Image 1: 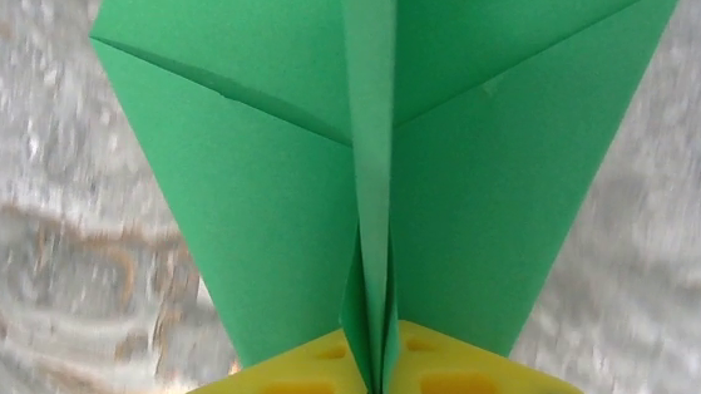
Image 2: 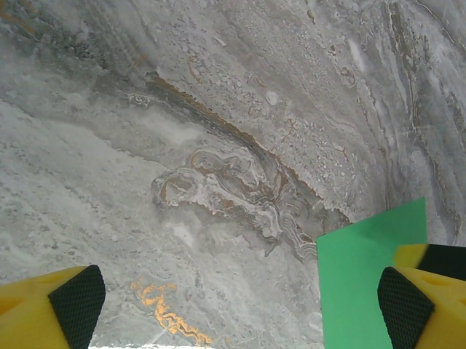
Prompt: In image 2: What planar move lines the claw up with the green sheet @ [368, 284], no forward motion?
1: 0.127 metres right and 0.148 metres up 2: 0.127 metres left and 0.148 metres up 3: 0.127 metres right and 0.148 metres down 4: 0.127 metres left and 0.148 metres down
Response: 3: 0.127 metres right and 0.148 metres down

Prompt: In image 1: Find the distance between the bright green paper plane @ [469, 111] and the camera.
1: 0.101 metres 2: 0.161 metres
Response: 1: 0.101 metres

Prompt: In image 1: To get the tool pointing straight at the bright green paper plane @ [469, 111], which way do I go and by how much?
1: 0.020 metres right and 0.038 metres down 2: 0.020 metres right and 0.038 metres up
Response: 2: 0.020 metres right and 0.038 metres up

